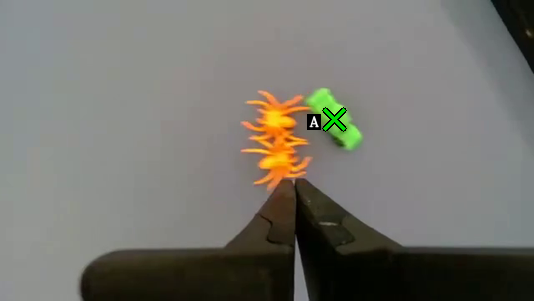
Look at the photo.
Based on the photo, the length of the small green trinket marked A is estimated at 4 cm.
